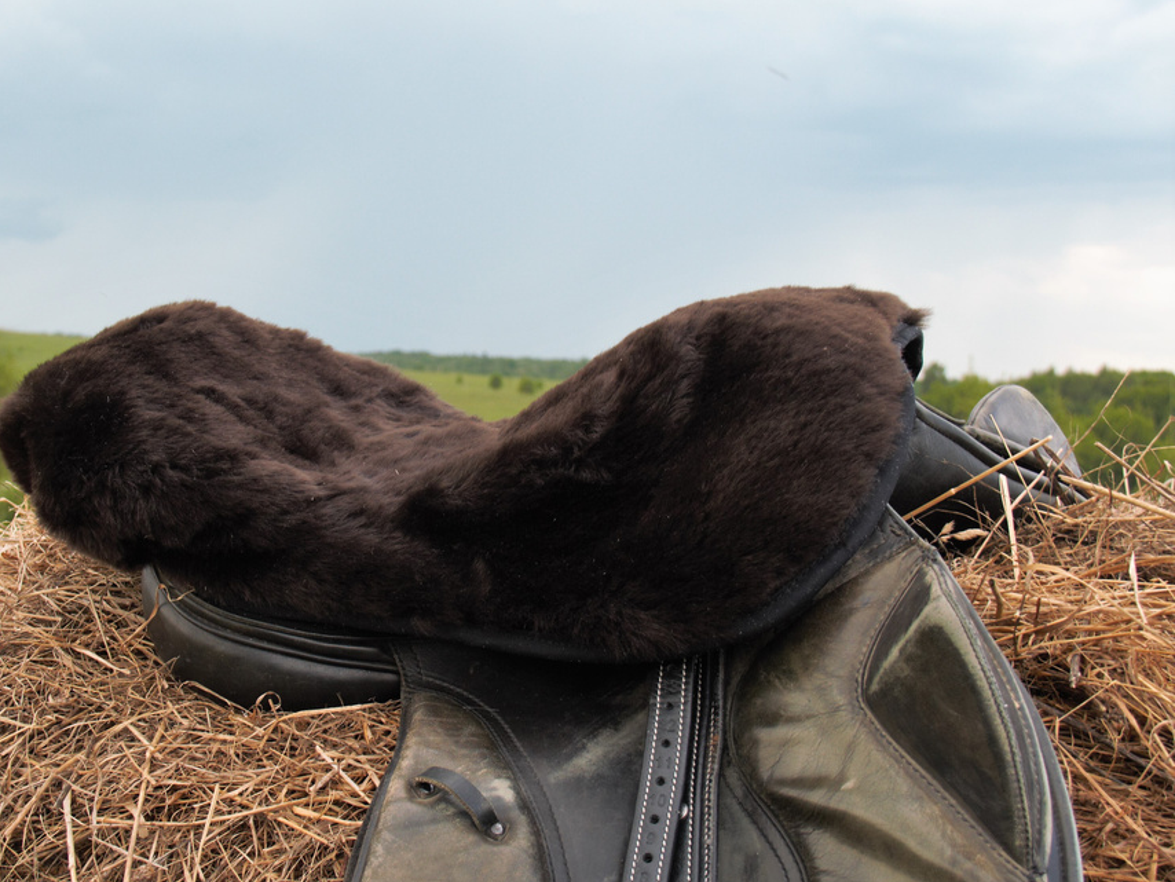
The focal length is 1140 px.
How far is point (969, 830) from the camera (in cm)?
48.2
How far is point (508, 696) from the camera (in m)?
0.609
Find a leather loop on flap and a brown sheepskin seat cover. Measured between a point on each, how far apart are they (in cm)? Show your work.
Leather loop on flap: at (462, 797), depth ≈ 56.3 cm
Brown sheepskin seat cover: at (476, 501), depth ≈ 59.7 cm
Offset across the image ≈ 14.6 cm
Depth offset = 59.7 − 56.3 = 3.4 cm
Total distance = √(offset across the image² + depth offset²) = √(14.6² + 3.4²) = 15.0 cm
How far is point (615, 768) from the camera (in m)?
0.566
